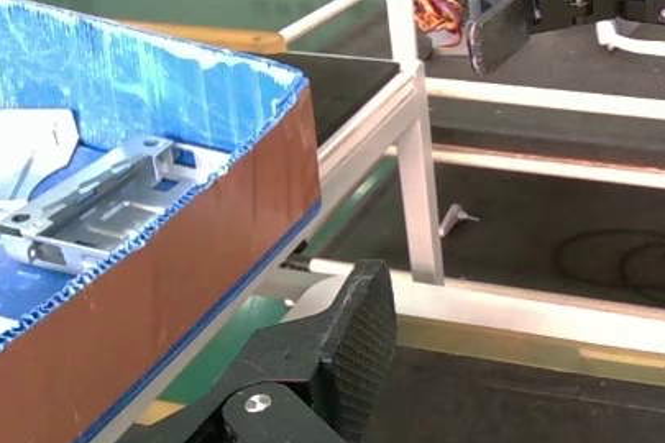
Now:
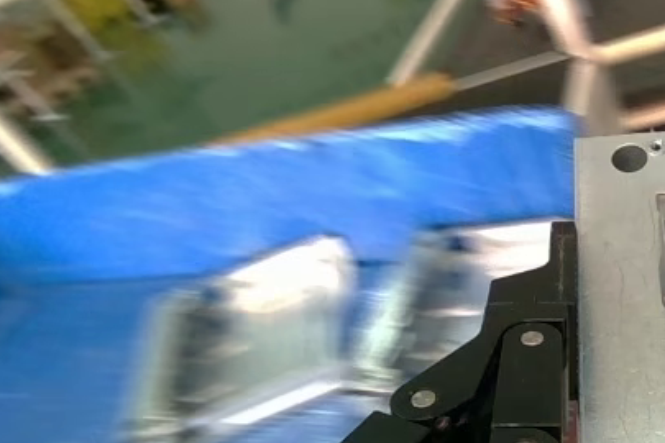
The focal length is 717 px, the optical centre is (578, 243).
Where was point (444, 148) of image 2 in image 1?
[191, 66]
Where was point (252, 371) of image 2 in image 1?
out of view
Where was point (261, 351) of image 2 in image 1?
out of view
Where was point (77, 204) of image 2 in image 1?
out of view
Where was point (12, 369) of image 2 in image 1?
out of view
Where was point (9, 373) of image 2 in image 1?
out of view
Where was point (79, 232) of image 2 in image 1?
out of view
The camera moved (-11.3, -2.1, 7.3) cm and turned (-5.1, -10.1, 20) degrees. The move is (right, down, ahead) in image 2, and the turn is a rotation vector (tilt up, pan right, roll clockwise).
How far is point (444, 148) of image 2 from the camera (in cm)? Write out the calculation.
Match in image 1: (191, 66)
Lens distortion: small
Corrected for the turn = (191, 66) rotated by (5.1, 10.1, -20) degrees = (290, 130)
Shift in x = 290 - 444 = -154 px
Pixels from centre = 290 - 578 = -288 px
Depth = (focal length * move right - pixels from centre * move ahead) / shift = (717 * (-11.3) - (-288) * 7.3) / (-154) = (-8102.1 - (-2102.4)) / (-154) = -5999.7 / (-154) = 39.0 cm
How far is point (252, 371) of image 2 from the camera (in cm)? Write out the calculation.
Match in image 1: out of view, so can't triangulate
Estimated depth ~ 38.3 cm
